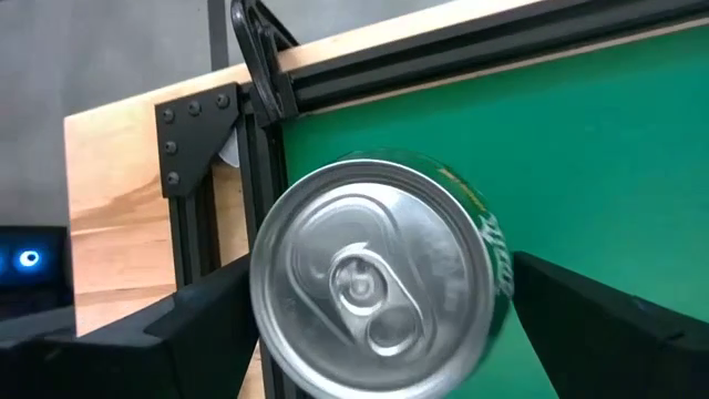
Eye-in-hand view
### fingers to the can seen at (382,286) how far
Measure in inches. Format: JSON
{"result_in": 1.3}

